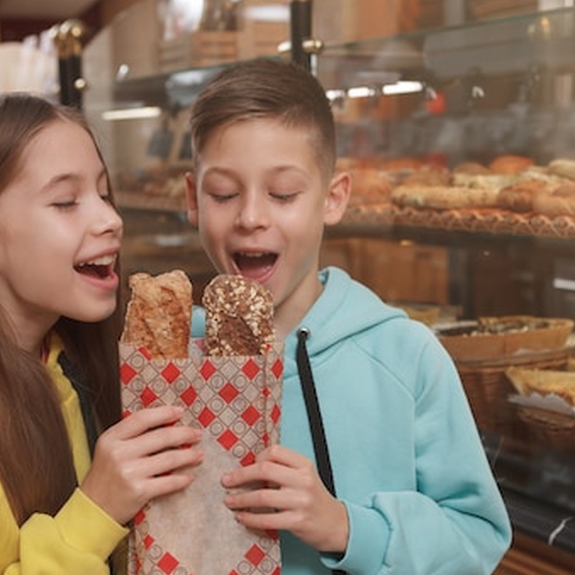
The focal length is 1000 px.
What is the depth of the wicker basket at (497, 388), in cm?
211.9
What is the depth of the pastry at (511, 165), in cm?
252.0
